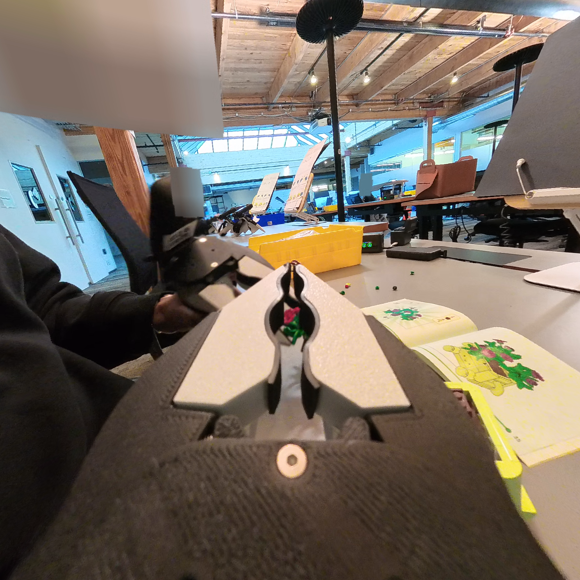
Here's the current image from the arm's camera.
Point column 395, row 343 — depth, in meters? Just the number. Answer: 0.082
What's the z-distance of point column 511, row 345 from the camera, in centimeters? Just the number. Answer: 23.4
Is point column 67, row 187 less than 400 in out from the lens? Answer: yes
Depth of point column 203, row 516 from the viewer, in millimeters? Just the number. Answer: 43
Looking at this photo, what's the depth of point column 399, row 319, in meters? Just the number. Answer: 0.322
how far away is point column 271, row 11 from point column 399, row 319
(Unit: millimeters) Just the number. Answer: 4688
